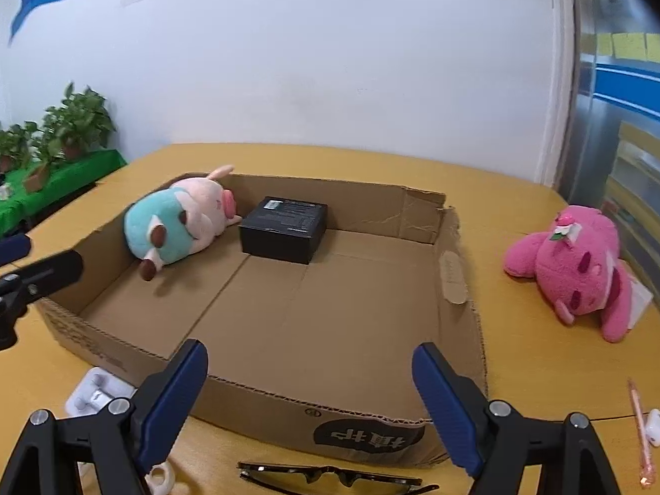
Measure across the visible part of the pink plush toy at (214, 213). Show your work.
Physical size ≈ 8.8 cm
Edge pixels: (202, 177), (221, 234)
Size in pixels = √((221 - 202)² + (234 - 177)²) = 60 px
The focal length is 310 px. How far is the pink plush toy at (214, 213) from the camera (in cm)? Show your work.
Depth = focal length × physical size / size in pixels = 310 × 8.8 / 60 = 45.5 cm
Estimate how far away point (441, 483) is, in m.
0.179
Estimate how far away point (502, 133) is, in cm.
73.8
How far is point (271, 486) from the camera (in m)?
0.184
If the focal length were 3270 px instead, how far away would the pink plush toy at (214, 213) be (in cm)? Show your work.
Depth = focal length × physical size / size in pixels = 3270 × 8.8 / 60 = 479.6 cm
